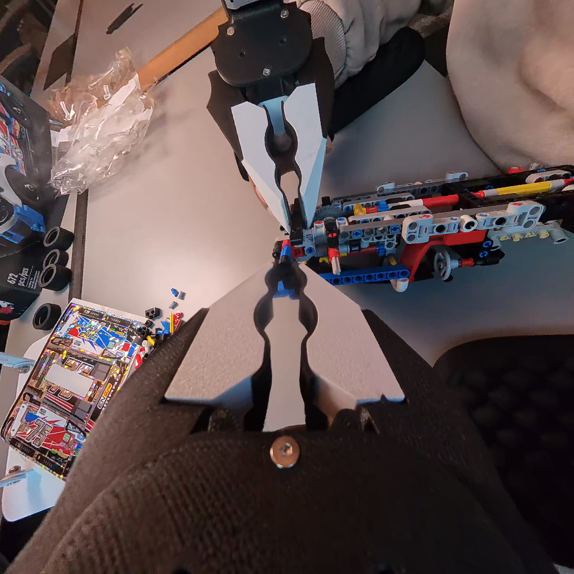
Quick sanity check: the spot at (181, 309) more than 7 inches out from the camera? Yes
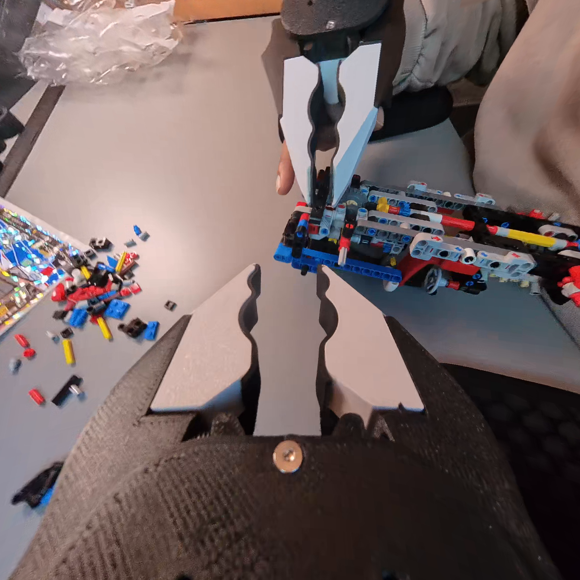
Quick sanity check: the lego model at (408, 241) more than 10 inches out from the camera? No
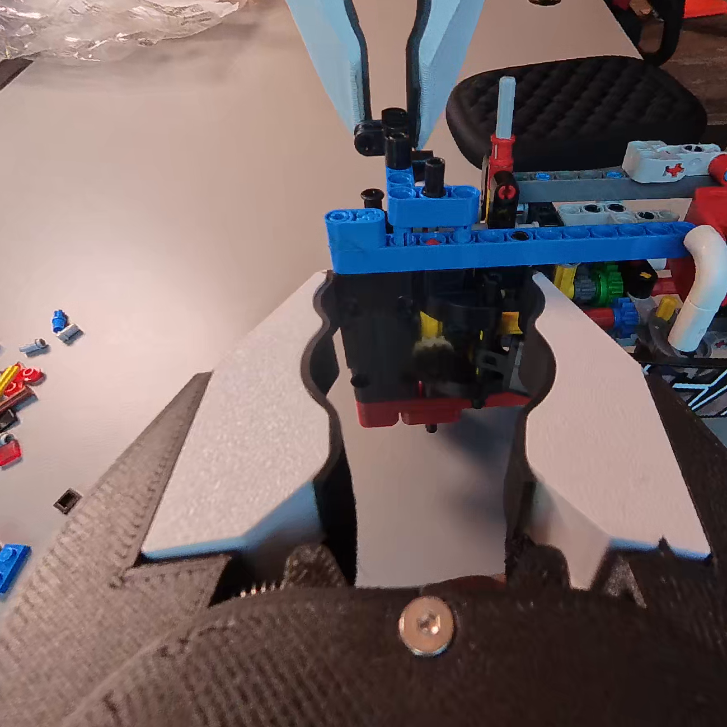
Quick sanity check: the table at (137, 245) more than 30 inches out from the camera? No
